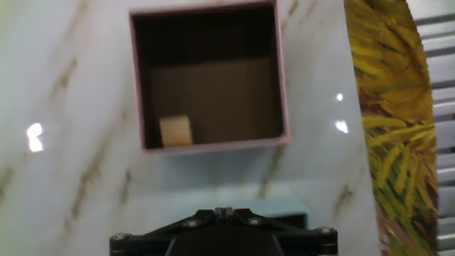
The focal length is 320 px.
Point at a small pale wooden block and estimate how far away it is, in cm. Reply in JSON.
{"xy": [174, 124], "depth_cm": 34.3}
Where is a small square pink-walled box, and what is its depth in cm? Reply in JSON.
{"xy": [207, 52], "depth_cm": 37.2}
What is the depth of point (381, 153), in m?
0.380
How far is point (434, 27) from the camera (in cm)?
38.4
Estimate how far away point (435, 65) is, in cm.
38.4
